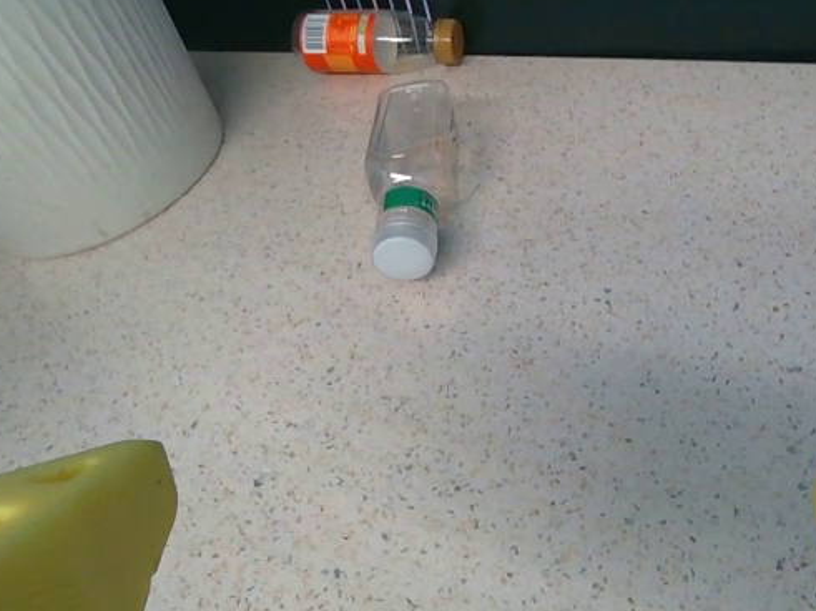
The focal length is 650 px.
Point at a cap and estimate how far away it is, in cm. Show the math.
Pixel: (404, 234)
Edge pixels: (405, 208), (405, 279)
Span in the image = 279 - 208 = 71 px
Actual span ≈ 4.5 cm
Depth = focal length · actual span / span in the image = 650 · 4.5 / 71 = 41.2 cm
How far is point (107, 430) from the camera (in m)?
0.39
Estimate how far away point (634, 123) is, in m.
0.49
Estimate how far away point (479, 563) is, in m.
0.29
